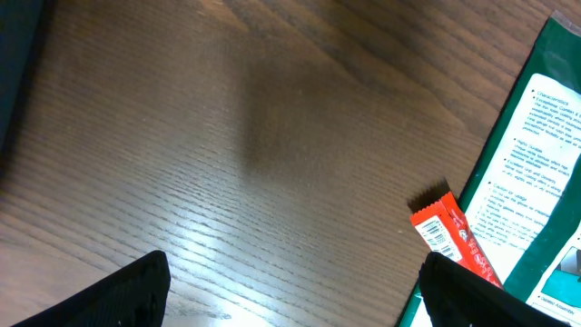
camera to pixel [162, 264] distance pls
9.5 cm
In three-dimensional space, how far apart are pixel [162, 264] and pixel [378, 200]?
14.8 cm
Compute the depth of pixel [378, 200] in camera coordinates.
20.3 cm
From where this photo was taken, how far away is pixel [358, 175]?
20.1 cm
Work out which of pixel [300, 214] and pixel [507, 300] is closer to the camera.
pixel [507, 300]
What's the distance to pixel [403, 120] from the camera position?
19.9 cm
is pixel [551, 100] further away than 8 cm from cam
yes
